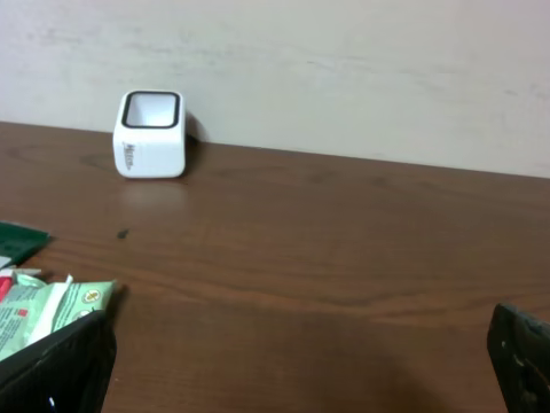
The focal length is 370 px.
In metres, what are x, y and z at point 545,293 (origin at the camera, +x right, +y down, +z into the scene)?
(0.270, 0.086, 0.354)

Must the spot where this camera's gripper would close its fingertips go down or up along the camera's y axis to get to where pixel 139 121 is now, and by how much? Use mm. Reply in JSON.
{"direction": "up", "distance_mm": 150}

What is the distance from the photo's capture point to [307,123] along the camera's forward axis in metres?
0.590

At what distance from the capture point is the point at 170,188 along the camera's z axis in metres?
0.488

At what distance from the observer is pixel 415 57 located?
1.711ft

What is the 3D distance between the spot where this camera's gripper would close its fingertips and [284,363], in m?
0.199

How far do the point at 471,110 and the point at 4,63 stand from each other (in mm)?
731

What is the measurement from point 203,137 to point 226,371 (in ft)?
1.426

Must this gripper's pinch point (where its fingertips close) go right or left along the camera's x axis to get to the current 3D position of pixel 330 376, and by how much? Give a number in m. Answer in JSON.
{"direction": "right", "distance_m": 0.036}

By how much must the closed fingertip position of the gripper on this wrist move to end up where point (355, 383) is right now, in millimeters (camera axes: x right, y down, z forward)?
(54, 93, 169)

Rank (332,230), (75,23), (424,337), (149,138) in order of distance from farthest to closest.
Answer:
(75,23), (149,138), (332,230), (424,337)

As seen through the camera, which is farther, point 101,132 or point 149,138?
point 101,132

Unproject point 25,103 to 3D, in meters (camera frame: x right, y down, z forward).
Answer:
(-0.412, -0.170, 0.634)

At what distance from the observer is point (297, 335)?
0.977 feet

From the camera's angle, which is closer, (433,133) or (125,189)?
(125,189)

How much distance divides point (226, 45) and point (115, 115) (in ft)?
0.734

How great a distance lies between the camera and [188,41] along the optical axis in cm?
54.9

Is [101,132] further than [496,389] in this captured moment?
Yes

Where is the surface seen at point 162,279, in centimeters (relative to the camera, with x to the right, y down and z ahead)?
(-10.3, 6.7, 34.6)

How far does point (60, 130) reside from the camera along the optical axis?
0.631 m

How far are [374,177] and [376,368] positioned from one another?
1.083 feet

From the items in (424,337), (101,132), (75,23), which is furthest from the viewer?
(101,132)

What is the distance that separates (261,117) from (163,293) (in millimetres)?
351

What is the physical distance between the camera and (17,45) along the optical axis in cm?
58.4

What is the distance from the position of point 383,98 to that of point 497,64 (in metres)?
0.165

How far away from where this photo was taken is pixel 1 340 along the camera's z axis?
0.841ft

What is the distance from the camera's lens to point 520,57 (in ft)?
1.655
